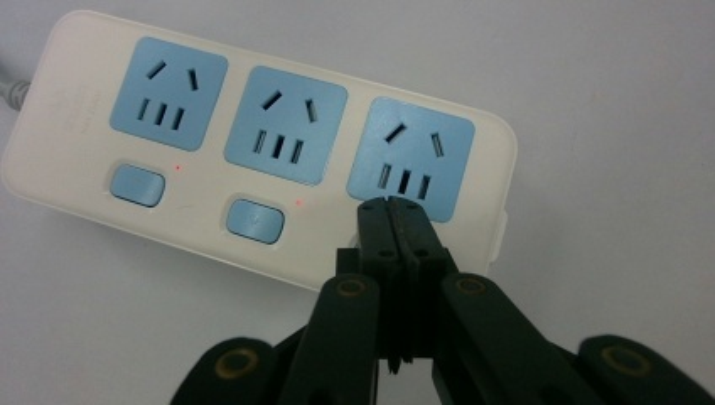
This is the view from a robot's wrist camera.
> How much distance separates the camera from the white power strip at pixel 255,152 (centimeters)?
Maybe 12.0 cm.
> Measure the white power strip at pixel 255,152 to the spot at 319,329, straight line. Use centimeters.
About 7.6 cm.
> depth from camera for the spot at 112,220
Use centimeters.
Close to 12.1 cm.
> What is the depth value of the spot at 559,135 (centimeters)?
Roughly 14.9 cm from the viewpoint.
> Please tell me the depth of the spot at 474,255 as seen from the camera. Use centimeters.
Approximately 11.5 cm.
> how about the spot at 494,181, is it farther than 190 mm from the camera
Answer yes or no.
no
